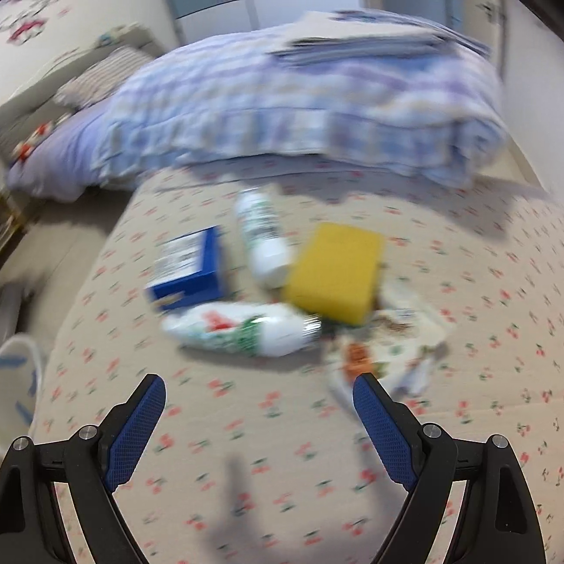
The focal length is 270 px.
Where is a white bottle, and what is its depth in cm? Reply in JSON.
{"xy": [269, 251], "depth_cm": 20.8}
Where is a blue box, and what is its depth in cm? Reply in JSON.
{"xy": [187, 277], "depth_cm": 18.8}
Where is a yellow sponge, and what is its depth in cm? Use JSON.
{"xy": [334, 277], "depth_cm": 17.7}
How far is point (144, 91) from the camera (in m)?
0.31
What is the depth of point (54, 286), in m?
0.78
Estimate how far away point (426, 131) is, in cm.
18.8
